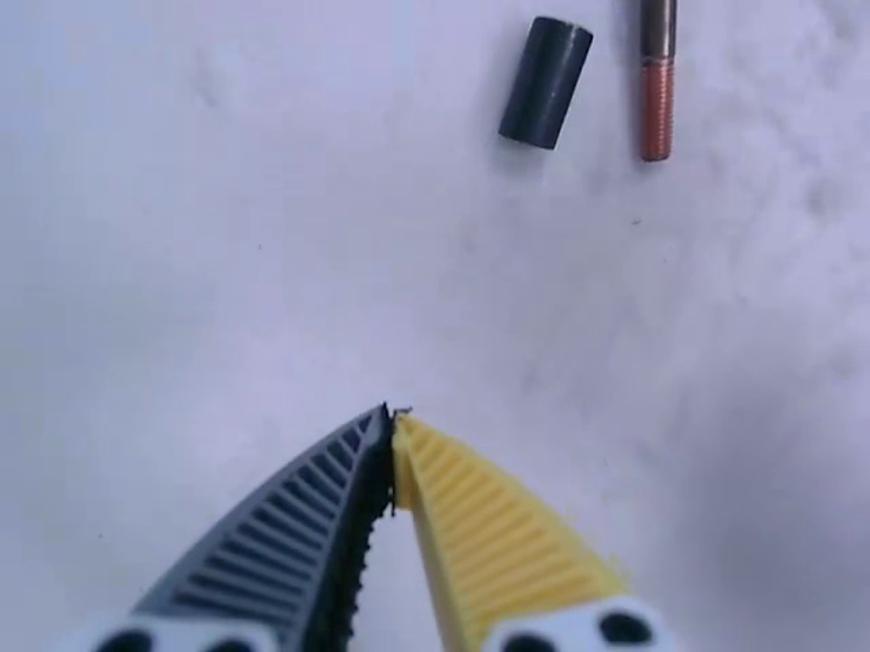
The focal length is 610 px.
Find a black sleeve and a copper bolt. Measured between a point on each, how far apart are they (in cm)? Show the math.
Black sleeve: pixel (544, 83), depth ≈ 18.3 cm
Copper bolt: pixel (657, 97), depth ≈ 18.6 cm
Difference across the image ≈ 3.5 cm
Depth difference = 18.6 − 18.3 = 0.3 cm
Distance = √(difference across the image² + depth difference²) = √(3.5² + 0.3²) = 3.5 cm
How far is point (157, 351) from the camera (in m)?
0.23
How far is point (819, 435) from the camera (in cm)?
22.0
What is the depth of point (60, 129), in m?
0.21
